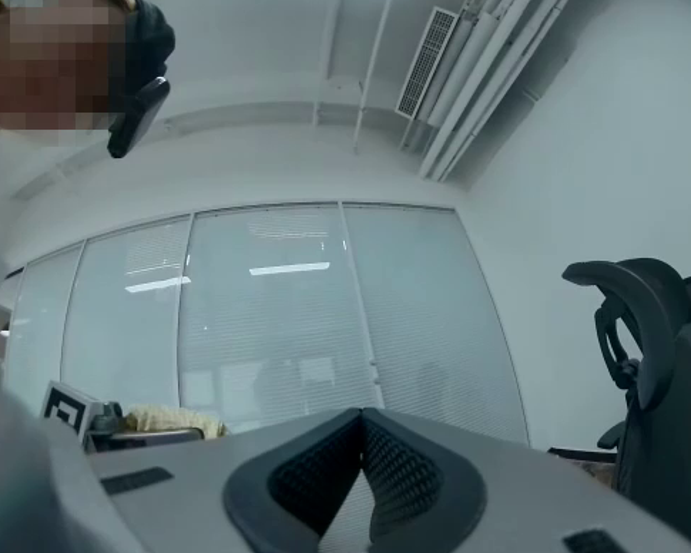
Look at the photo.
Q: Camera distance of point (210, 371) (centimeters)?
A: Around 102.0 cm.
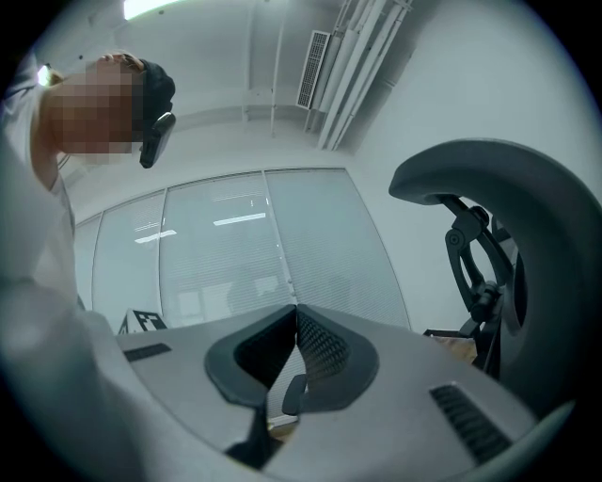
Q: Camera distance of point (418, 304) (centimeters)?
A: Around 114.0 cm.
